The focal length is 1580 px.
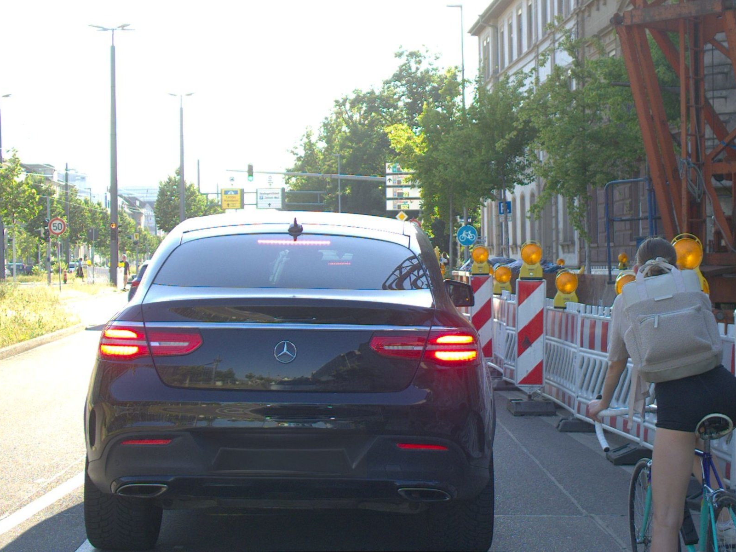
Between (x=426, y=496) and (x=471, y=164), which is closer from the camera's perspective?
(x=426, y=496)

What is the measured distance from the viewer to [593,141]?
30.6 meters

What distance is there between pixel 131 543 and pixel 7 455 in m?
4.44

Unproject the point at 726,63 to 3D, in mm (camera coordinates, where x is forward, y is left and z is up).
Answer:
(17641, -4007, 2362)

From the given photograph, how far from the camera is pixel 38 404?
51.5ft

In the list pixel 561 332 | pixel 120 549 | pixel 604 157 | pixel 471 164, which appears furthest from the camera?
pixel 471 164

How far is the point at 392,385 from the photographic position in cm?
700

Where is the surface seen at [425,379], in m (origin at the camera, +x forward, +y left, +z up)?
(7.03, -0.26, -0.46)

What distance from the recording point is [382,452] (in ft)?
22.7

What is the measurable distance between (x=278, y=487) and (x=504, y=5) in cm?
6171

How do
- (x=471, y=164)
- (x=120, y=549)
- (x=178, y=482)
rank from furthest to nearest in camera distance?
(x=471, y=164)
(x=120, y=549)
(x=178, y=482)

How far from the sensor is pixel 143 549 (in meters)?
7.73

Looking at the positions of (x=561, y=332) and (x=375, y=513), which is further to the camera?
(x=561, y=332)

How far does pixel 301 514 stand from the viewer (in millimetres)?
7335

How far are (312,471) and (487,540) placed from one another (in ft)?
3.75

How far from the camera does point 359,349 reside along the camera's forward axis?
274 inches

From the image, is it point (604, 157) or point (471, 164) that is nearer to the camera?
point (604, 157)

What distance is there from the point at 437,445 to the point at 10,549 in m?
2.53

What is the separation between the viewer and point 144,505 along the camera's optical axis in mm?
7068

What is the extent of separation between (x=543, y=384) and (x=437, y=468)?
850cm

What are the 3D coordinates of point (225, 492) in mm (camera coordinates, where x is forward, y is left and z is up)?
(6956, 631, -951)

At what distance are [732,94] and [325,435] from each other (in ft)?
39.0

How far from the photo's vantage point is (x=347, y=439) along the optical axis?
6978 millimetres
